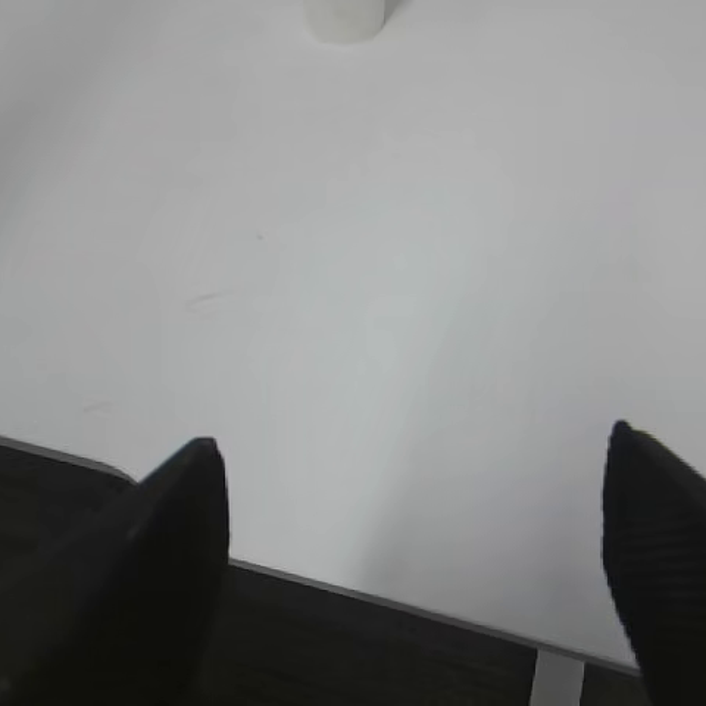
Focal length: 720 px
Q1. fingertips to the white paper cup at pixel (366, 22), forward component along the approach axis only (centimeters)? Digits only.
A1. 42.0

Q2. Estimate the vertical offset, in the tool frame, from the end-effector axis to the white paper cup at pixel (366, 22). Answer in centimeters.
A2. 5.8 up

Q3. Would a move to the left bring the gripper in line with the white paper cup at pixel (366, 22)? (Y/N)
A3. Y

